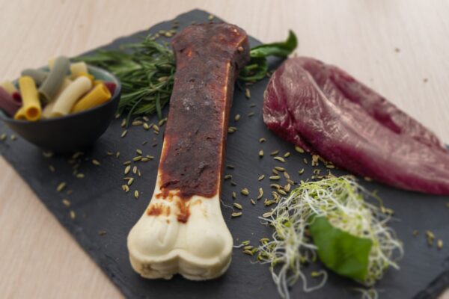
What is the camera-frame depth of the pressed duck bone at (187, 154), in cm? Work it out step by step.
Edge pixels: (206, 22), (187, 279)
Physical size across the line of sight ~ 19.1 cm
Apparent size = sqrt((206 - 187)**2 + (279 - 22)**2) = 258 px
Focal length ~ 560 px
Depth = focal length * physical size / apparent size = 560 * 19.1 / 258 = 41.5 cm
